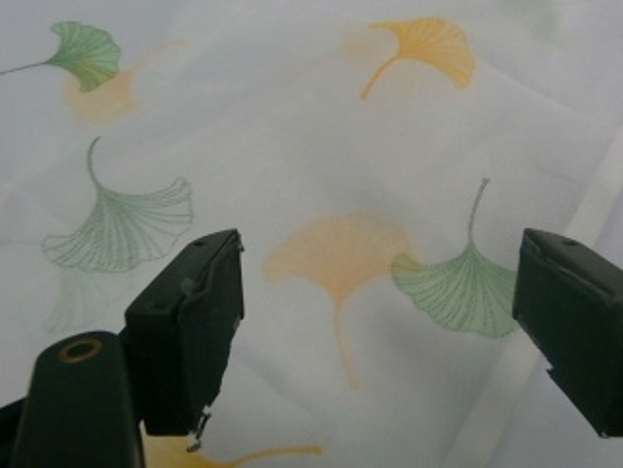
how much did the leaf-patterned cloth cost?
can't tell from the photo
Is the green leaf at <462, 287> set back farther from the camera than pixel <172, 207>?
no
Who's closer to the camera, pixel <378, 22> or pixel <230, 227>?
pixel <230, 227>
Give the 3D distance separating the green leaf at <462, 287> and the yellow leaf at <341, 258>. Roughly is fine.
~4cm
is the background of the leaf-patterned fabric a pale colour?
yes, the background is a pale whitish grey.
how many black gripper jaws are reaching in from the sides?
there are two black gripper jaws.
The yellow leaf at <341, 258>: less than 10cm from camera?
no
